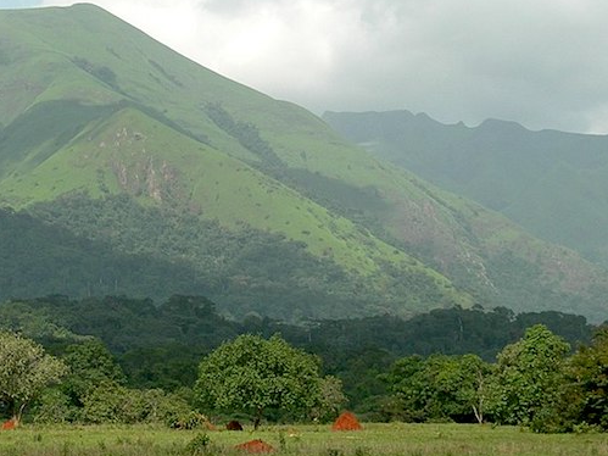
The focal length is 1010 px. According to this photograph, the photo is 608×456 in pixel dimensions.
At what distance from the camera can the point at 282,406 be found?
8042cm

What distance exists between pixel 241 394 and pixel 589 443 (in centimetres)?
3397

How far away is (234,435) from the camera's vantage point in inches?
2365

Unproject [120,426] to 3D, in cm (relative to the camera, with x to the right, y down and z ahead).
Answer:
(-1368, 1471, 7495)

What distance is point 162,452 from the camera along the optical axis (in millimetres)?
42773

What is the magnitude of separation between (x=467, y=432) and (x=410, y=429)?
17.0 ft

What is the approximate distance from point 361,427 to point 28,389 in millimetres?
26685

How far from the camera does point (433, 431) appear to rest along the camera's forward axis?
67337 mm

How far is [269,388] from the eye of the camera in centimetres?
7811

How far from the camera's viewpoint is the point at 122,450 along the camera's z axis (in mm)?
42960

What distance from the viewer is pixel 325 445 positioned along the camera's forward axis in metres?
48.6

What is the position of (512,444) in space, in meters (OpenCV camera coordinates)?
(9.75, 10.16, 48.82)

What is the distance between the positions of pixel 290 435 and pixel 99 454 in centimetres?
2036

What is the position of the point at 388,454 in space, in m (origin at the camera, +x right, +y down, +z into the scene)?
(3.46, 9.38, 42.76)

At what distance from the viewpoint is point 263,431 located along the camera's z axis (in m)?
67.8

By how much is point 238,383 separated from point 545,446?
114 feet

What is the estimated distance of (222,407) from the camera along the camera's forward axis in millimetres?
79275
